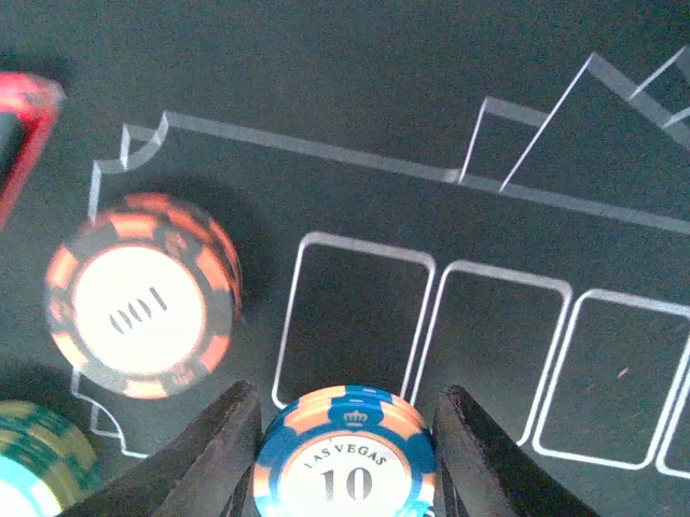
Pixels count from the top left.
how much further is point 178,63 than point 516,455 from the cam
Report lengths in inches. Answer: 1.3 in.
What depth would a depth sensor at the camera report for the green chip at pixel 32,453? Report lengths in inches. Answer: 3.8 in.
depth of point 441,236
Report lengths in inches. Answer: Around 4.1 in.
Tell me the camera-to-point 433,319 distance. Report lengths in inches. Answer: That's 4.2 in.
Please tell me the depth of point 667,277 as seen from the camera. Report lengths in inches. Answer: Estimated at 4.2 in.
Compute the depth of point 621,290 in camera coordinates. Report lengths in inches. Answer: Around 4.2 in.
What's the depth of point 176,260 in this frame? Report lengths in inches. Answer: It's 3.5 in away.
